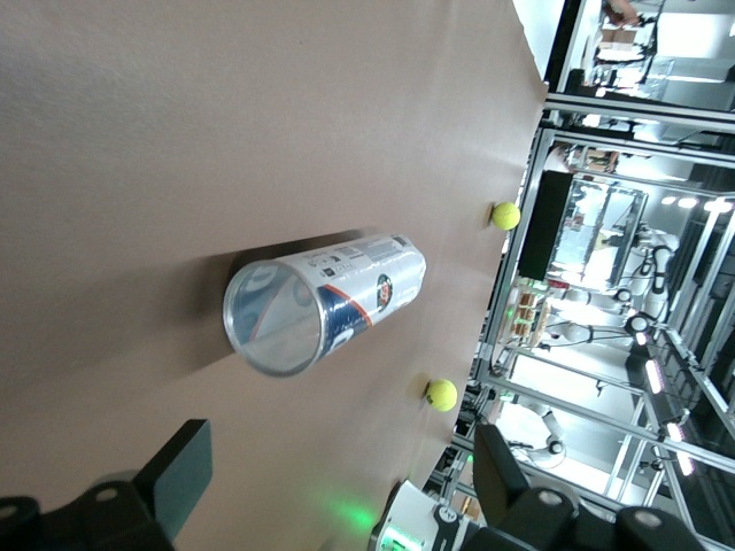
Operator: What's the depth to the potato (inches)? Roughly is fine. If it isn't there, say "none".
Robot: none
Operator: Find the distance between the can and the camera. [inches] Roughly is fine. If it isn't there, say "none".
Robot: About 12 inches
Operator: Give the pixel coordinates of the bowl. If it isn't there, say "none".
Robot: none
